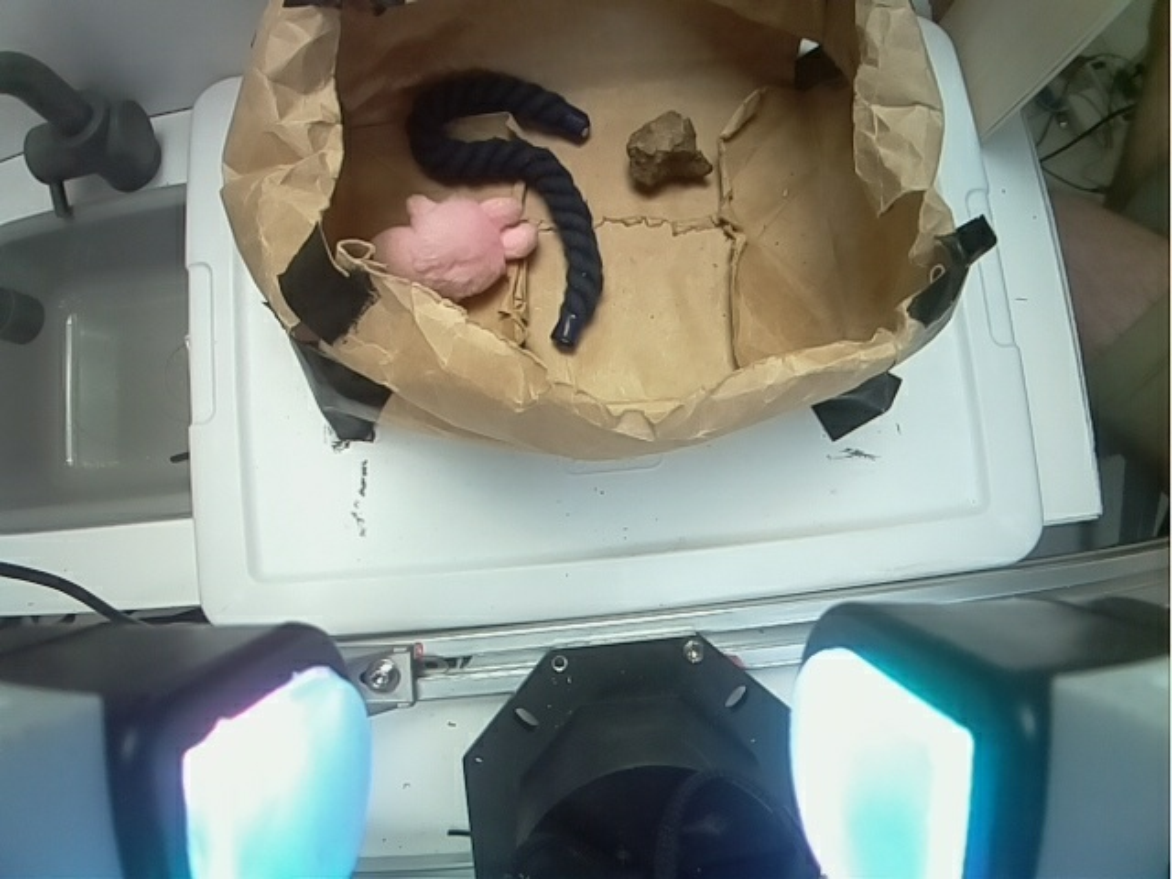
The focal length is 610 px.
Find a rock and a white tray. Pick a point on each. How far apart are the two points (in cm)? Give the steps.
Rock: pixel (669, 149), depth ≈ 27.1 cm
White tray: pixel (605, 515), depth ≈ 28.7 cm
Difference across the image ≈ 17.1 cm
Depth difference = 28.7 - 27.1 = 1.6 cm
Straight-line distance = √(difference across the image² + depth difference²) = √(17.1² + 1.6²) = 17.2 cm
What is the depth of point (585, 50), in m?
0.291
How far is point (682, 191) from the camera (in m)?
0.298
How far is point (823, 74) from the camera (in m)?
0.281
